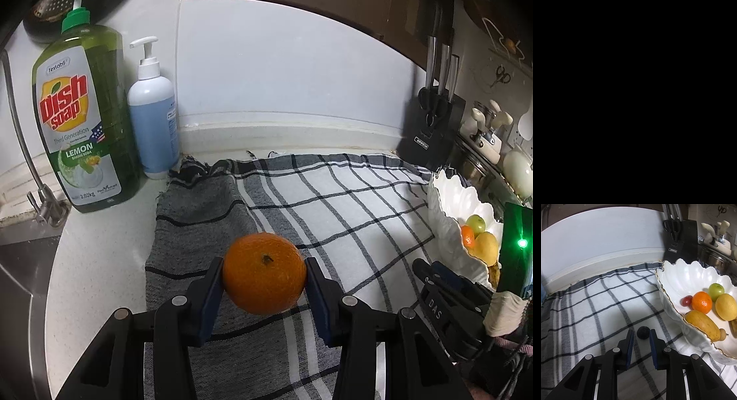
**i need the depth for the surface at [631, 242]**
30.6cm

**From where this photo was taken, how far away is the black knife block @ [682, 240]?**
26.1cm

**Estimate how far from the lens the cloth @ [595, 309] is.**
18.0cm

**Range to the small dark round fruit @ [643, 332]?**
13.4cm

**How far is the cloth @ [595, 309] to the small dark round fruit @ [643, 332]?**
11.4cm

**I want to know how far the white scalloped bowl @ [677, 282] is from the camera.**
21.0cm

